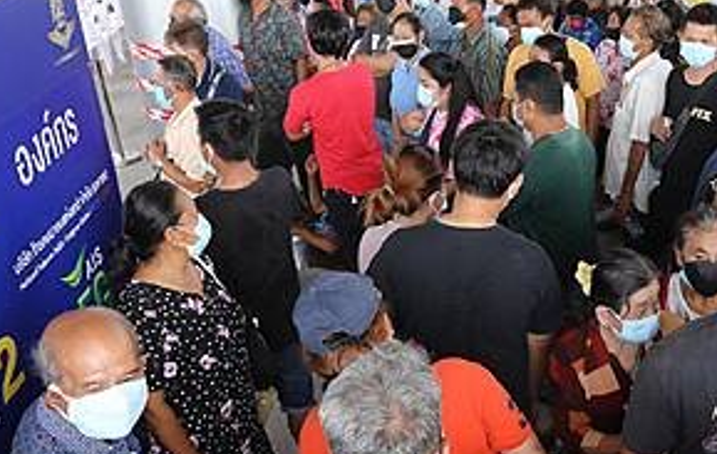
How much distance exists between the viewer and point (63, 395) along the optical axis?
220 cm

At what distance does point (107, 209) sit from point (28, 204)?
0.75 meters

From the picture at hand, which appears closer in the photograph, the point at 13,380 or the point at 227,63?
the point at 13,380

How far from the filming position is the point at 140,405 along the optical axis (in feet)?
7.46

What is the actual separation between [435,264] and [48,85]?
1.38 metres

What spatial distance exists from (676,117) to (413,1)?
4.03 m

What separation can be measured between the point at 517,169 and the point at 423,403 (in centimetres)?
128

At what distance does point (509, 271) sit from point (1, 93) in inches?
62.0

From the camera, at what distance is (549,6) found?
6.05 meters

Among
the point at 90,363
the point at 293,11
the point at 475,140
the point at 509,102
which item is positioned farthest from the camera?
the point at 293,11

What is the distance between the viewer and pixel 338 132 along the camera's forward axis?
4.89 meters

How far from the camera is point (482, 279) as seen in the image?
279 centimetres

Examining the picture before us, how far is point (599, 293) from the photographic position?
2.57m

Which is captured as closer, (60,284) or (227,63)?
(60,284)

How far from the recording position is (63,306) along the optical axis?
118 inches

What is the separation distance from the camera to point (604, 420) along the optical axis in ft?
8.54

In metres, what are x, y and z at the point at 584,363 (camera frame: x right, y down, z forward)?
(0.70, 0.42, 2.59)

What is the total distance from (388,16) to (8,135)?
469cm

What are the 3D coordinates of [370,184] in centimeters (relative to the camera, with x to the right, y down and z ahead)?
(8, -24, 499)

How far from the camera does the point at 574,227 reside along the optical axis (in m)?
3.98

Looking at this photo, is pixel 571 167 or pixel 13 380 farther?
pixel 571 167

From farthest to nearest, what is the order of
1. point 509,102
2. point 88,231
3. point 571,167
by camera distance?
point 509,102, point 571,167, point 88,231

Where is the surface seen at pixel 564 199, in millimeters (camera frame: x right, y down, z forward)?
(955, -130, 3919)
